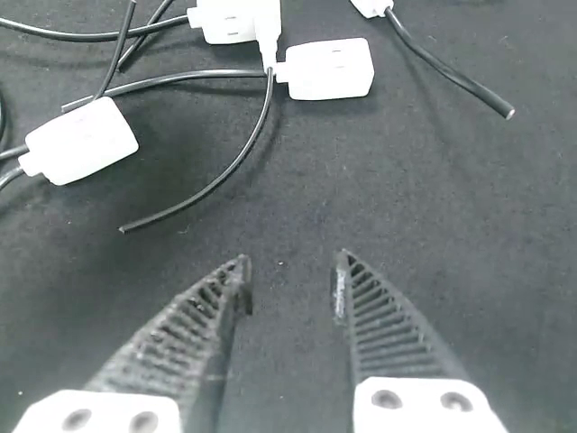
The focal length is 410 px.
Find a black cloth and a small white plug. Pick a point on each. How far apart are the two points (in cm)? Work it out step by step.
Black cloth: at (452, 196), depth ≈ 22.8 cm
Small white plug: at (91, 137), depth ≈ 21.2 cm
Difference across the image ≈ 19.5 cm
Depth difference = 22.8 − 21.2 = 1.6 cm
Distance = √(difference across the image² + depth difference²) = √(19.5² + 1.6²) = 19.6 cm
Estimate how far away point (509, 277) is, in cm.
21.3
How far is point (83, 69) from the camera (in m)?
0.249
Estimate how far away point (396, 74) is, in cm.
25.6
